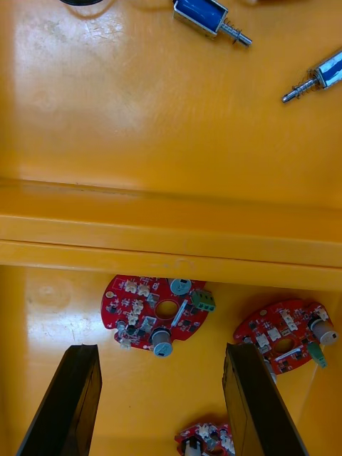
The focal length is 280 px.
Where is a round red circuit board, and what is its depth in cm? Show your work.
Location: (127, 300)
Edges: (101, 309), (206, 317)
Size in pixels = √((206 − 101)² + (317 − 309)²) = 105 px
Real size ≈ 9.0 cm
Distance = focal length × real size / size in pixels = 280 × 9.0 / 105 = 24.0 cm
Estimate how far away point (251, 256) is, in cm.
15.8
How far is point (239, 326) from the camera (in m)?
0.235
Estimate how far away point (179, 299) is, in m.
0.234
